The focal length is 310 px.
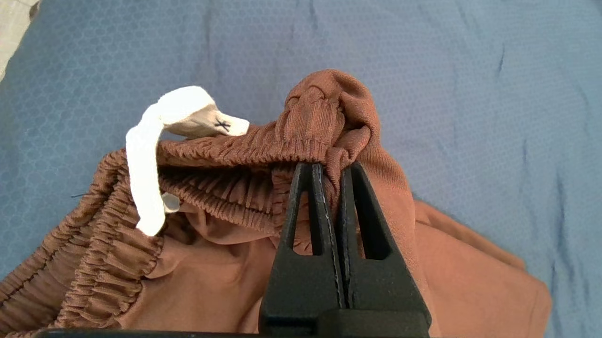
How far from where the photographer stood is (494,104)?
36.0 cm

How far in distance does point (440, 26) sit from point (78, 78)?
1.178 ft

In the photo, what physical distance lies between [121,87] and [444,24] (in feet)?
1.121

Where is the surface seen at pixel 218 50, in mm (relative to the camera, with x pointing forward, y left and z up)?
(255, 70, 103)

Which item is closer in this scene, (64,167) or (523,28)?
(64,167)

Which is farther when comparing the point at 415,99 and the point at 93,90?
the point at 415,99

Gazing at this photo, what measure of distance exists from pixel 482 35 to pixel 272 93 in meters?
0.276

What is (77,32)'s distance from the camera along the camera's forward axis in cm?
22.1

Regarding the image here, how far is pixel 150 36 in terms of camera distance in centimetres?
23.5

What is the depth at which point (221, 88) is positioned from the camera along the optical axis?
0.828 ft

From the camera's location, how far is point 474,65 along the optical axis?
35.7cm

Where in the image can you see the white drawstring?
(146,155)

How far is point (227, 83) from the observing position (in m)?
0.255

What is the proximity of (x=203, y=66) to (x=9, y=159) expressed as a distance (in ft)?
0.473

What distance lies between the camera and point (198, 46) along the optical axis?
0.248m

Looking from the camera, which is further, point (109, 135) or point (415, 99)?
point (415, 99)

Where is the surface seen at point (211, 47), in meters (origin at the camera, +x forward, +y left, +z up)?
(0.252, 0.075, 0.105)

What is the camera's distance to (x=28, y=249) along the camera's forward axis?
0.193 metres
